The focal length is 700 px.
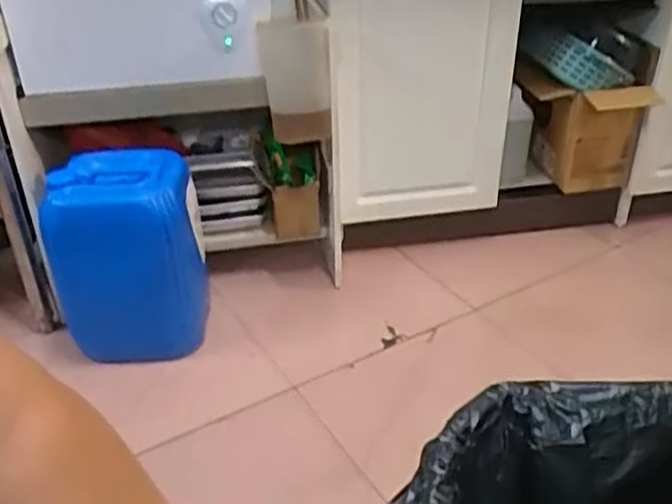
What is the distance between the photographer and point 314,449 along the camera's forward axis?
4.431 ft

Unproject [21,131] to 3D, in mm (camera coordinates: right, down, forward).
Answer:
(-677, -258, 1494)

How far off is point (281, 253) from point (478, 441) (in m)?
1.30

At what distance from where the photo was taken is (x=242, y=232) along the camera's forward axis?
5.882 feet

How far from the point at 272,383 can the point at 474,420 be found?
1019 mm

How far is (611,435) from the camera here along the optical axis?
1.803ft

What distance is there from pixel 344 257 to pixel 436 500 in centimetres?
130.1

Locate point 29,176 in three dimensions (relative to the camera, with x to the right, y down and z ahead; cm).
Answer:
(-67.1, -16.5, 151.9)

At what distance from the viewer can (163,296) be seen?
150.6 cm

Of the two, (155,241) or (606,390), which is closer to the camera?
(606,390)

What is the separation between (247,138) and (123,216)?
0.49m

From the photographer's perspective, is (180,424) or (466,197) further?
(466,197)

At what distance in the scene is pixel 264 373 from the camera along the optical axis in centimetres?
153.7

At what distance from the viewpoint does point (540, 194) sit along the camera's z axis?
1843mm

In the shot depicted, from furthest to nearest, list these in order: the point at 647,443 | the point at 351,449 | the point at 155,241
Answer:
the point at 155,241, the point at 351,449, the point at 647,443

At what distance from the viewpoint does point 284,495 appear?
1350 mm

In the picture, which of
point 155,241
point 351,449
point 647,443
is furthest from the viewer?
point 155,241

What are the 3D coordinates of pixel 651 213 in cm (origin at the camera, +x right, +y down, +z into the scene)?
(86.0, -10.6, 189.8)

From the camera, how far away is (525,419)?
0.56 metres

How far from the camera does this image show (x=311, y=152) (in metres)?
1.66

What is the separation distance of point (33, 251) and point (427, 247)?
3.097ft

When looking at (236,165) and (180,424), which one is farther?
(236,165)

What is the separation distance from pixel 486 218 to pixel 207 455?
0.87 metres
